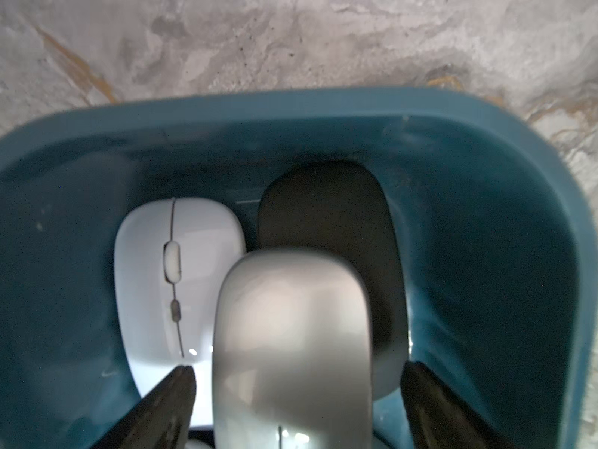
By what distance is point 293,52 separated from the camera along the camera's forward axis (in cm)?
10.7

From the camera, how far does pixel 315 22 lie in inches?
4.14

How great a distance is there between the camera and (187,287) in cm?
9.8

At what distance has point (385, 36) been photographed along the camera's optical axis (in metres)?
0.106

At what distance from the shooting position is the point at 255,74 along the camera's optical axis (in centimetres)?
10.9

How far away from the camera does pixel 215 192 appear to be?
11.3 centimetres

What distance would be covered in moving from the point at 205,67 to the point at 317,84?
4.8 centimetres

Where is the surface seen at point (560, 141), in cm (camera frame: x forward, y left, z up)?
(11.5, -12.0, 3.5)

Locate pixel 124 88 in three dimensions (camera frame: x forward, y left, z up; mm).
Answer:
(109, 75, 55)

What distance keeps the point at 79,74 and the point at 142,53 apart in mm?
28

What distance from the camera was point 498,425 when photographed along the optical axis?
0.276 ft

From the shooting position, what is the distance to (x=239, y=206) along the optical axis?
0.114m

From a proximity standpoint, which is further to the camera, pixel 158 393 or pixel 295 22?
pixel 295 22

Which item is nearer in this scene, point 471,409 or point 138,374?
point 471,409

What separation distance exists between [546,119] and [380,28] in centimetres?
8.4

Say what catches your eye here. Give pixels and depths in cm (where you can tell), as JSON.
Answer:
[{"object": "flat black mouse", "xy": [330, 217]}, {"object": "white scroll-wheel mouse", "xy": [175, 272], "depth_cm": 9.7}, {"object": "silver-grey computer mouse", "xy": [292, 341]}]

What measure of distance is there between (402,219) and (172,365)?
0.373 feet

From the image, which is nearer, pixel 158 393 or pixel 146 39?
pixel 158 393
